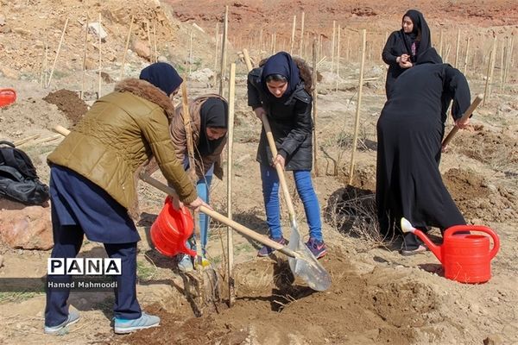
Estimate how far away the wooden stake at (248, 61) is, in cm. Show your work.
Edges: (243, 48), (251, 70)
True size ≈ 16.6 cm
Apparent size = sqrt((251 - 243)^2 + (70 - 48)^2) = 23 px
Focal length ≈ 570 px
Distance = focal length * true size / apparent size = 570 * 16.6 / 23 = 411.4 cm
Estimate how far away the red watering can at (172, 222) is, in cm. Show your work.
Edges: (170, 196), (170, 257)
True size ≈ 37.6 cm
Apparent size = 257 - 196 = 61 px
Distance = focal length * true size / apparent size = 570 * 37.6 / 61 = 351.3 cm
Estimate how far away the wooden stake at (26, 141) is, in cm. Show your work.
Edges: (13, 144), (39, 135)
True size ≈ 34.0 cm
Apparent size = sqrt((39 - 13)^2 + (144 - 135)^2) = 28 px
Distance = focal length * true size / apparent size = 570 * 34.0 / 28 = 692.1 cm
